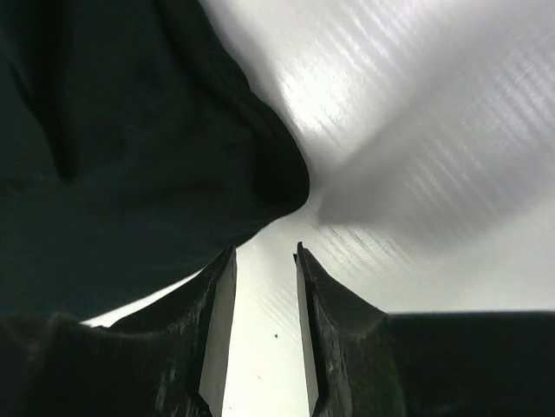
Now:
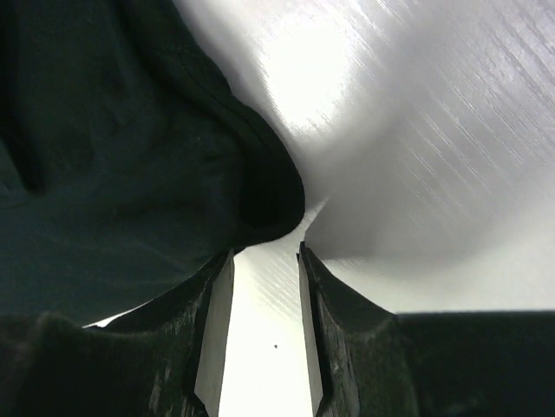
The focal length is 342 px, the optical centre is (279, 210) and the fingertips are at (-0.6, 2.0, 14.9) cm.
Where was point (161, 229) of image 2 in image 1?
[181, 213]
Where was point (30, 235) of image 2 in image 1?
[57, 220]
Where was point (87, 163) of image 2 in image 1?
[117, 151]
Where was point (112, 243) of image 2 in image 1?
[134, 227]
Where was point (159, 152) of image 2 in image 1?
[183, 142]
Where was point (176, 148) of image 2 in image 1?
[199, 138]
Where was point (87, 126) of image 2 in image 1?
[121, 119]
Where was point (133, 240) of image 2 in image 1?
[155, 223]
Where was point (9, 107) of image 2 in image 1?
[55, 101]
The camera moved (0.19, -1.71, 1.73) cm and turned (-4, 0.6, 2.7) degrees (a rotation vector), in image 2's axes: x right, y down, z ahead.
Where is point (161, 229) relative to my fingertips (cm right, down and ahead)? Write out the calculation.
In image 1: (181, 213)
Lens distortion: small
Without the rotation = (181, 213) rotated by (4, -0.6, -2.7) degrees = (177, 194)
Disparity in y = 194 - 229 = -35 px
Pixels from centre = 194 - 210 = -16 px
Depth = (focal length · move down - pixels from centre · move ahead) / disparity = (342 · (-1.71) - (-16) · 1.73) / (-35) = (-584.82 - (-27.68)) / (-35) = -557.14 / (-35) = 15.9 cm
Right of the camera = (x - centre x) · depth / focal length = (161 - 279) · 15.9 / 342 = -5.5 cm
Down from the camera = (y - centre y) · depth / focal length = (229 - 210) · 15.9 / 342 = 0.9 cm
Offset = (right, down, depth) - fingertips = (-5.5, 0.9, 15.9) - (-0.6, 2.0, 14.9) = (-4.9, -1.1, 1.0) cm
Would the fingertips close on that exact spot? maybe
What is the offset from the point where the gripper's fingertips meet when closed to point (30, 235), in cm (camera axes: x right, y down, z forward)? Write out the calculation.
In image 1: (57, 220)
Lens distortion: small
Without the rotation = (57, 220) rotated by (4, -0.6, -2.7) degrees = (52, 207)
Disparity in y = 207 - 235 = -28 px
Pixels from centre = 207 - 210 = -3 px
Depth = (focal length · move down - pixels from centre · move ahead) / disparity = (342 · (-1.71) - (-3) · 1.73) / (-28) = (-584.82 - (-5.19)) / (-28) = -579.63 / (-28) = 20.7 cm
Right of the camera ≈ -15.3 cm
Down from the camera ≈ 1.6 cm
Offset = (right, down, depth) - fingertips = (-15.3, 1.6, 20.7) - (-0.6, 2.0, 14.9) = (-14.7, -0.4, 5.8) cm
Would the fingertips close on that exact spot? no
